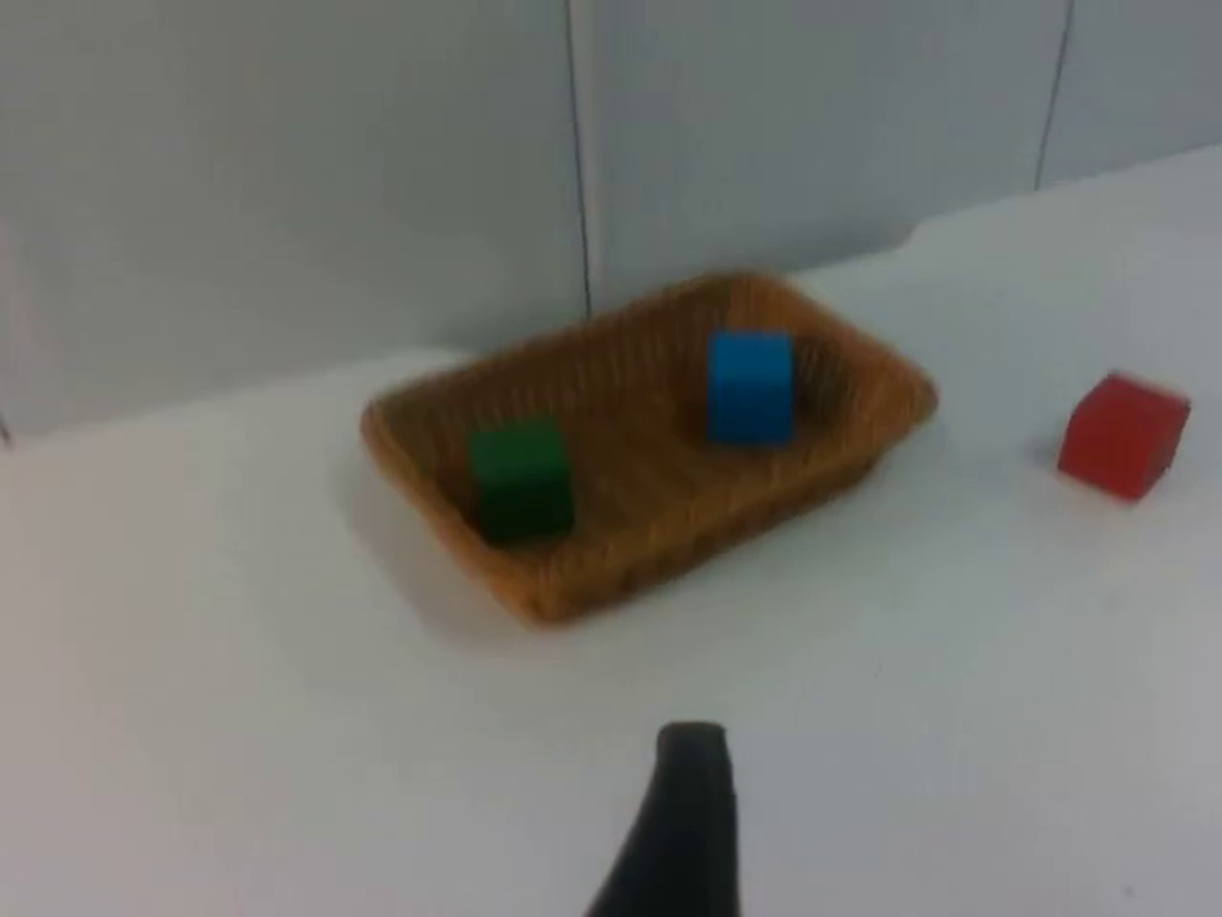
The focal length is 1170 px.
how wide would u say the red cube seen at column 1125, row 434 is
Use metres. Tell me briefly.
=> Around 0.061 m, I'd say.
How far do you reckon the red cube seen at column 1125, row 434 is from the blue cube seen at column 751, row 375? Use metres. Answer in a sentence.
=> The distance is about 0.207 m.
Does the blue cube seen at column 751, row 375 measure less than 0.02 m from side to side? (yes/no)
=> No.
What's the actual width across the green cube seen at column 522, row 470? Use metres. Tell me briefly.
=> Approximately 0.049 m.
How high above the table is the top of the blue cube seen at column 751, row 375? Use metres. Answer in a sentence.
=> It reaches 0.062 m.
